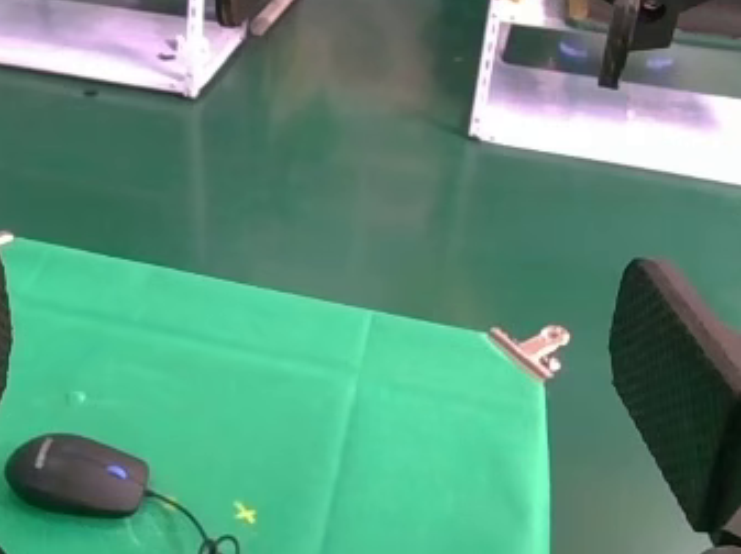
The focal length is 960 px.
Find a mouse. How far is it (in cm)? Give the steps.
Position in the image: (73, 473)
Endpoints: (67, 512), (86, 437)
Size in the image = √((86 - 67)² + (512 - 437)²) = 77 px
Actual size ≈ 5.6 cm
Distance = focal length × actual size / size in the image = 960 × 5.6 / 77 = 69.8 cm
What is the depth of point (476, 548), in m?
0.71
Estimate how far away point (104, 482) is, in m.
0.70
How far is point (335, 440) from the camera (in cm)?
79.2
